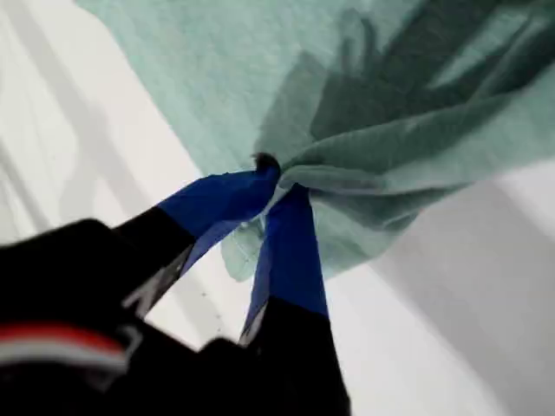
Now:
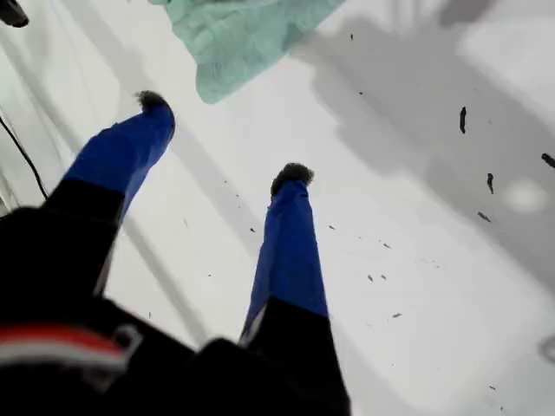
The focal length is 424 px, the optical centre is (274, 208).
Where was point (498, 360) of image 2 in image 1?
out of view
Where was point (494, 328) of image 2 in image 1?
out of view
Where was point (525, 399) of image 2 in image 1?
out of view
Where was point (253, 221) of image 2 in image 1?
hidden
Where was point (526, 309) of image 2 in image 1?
out of view
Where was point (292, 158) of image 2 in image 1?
hidden
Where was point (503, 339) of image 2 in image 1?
out of view
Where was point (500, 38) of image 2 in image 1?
out of view
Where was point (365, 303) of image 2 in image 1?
out of view
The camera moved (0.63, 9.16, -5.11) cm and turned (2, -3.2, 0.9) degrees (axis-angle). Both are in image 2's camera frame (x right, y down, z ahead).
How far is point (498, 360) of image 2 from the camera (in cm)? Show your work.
In image 1: out of view, so can't triangulate
Depth ≈ 23.4 cm
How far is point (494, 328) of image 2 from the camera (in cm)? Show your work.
In image 1: out of view, so can't triangulate
Depth ≈ 22.8 cm
